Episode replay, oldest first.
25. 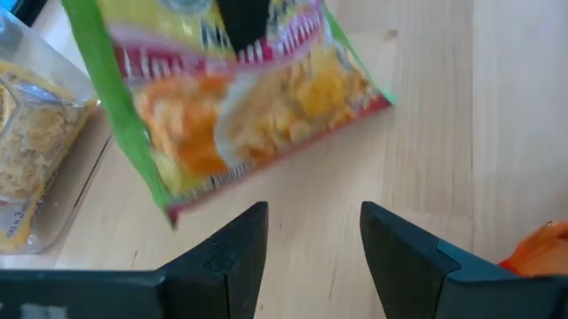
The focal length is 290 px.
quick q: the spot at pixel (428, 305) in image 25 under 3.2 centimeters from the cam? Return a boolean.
False
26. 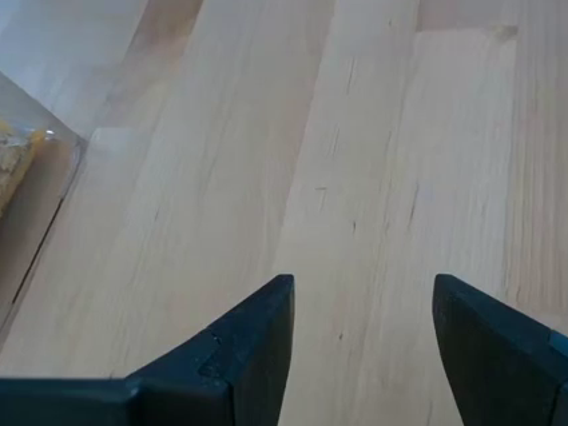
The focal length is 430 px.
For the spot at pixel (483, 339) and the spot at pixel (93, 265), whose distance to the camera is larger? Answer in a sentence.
The spot at pixel (93, 265), it's more distant.
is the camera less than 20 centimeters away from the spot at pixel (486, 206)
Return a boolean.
True
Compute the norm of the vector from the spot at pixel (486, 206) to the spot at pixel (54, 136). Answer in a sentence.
They're about 25.4 centimeters apart.
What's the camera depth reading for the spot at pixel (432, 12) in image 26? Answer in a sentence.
I'd say 21.4 centimeters.
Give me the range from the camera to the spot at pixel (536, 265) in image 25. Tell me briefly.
Around 10.8 centimeters.
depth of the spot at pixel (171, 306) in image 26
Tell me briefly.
Approximately 20.7 centimeters.
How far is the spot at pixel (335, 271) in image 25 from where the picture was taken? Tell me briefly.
Maybe 16.1 centimeters.
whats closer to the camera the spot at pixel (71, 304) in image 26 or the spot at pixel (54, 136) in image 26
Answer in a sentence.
Pretty sure it's the spot at pixel (71, 304) in image 26.
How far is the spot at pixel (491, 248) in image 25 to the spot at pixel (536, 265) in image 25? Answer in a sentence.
My estimate is 3.6 centimeters.
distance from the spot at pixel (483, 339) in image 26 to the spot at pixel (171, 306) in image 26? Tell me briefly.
16.0 centimeters or so.
